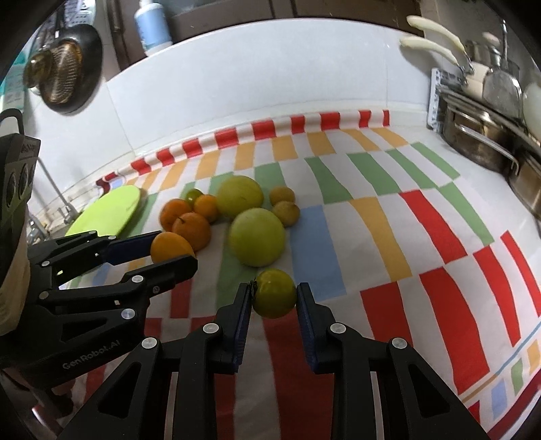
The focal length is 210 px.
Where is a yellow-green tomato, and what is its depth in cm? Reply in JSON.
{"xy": [275, 298], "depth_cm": 10.6}
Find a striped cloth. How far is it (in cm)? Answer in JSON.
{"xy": [393, 242], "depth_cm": 17.8}
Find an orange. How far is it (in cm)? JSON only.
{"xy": [168, 245], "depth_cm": 13.6}
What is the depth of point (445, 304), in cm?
12.3
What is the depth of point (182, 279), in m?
0.129
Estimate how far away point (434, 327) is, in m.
0.114
